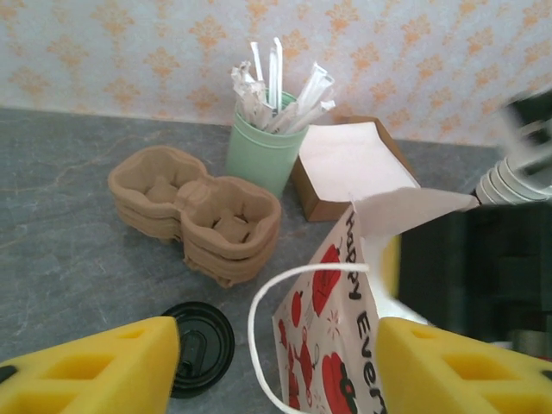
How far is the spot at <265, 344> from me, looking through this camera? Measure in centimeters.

42.4 cm

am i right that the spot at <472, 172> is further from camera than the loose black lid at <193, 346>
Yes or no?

yes

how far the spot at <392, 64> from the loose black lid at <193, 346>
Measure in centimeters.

59.9 cm

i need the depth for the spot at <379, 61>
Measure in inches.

25.1 in

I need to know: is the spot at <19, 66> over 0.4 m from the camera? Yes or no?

yes

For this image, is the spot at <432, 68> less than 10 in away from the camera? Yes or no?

no

